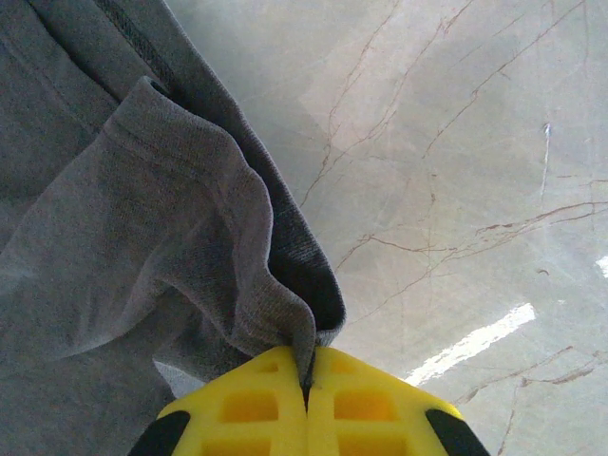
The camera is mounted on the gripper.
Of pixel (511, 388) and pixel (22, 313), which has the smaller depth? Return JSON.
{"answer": "pixel (511, 388)"}
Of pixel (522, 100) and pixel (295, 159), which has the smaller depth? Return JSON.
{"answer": "pixel (522, 100)"}
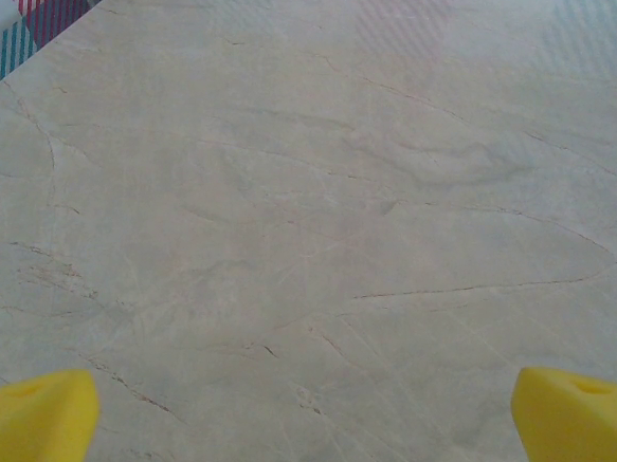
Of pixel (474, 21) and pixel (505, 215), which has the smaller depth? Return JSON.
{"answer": "pixel (505, 215)"}
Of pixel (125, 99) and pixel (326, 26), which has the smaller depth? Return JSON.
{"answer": "pixel (125, 99)"}
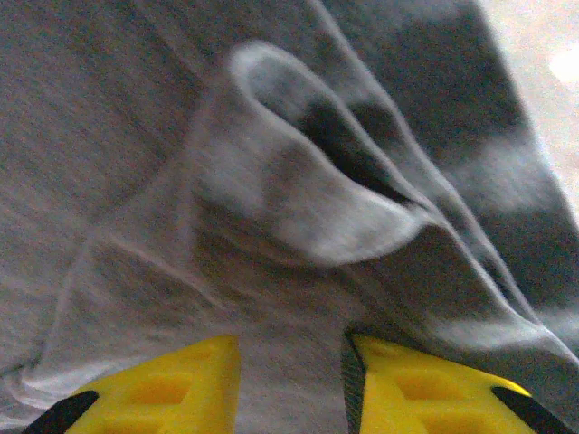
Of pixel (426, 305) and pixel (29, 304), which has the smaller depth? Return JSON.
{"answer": "pixel (426, 305)"}
